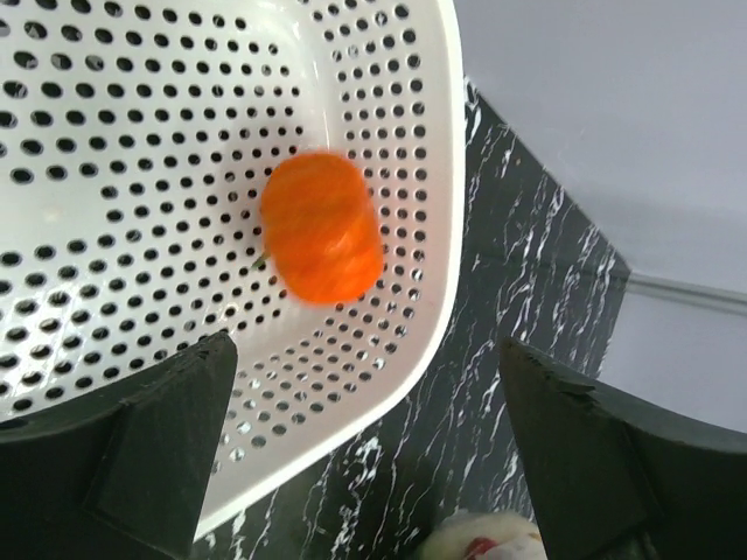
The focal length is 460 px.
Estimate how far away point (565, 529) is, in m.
0.10
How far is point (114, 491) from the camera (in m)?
0.08
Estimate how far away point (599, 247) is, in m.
0.67
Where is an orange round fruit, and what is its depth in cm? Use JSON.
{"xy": [321, 228], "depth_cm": 21.0}
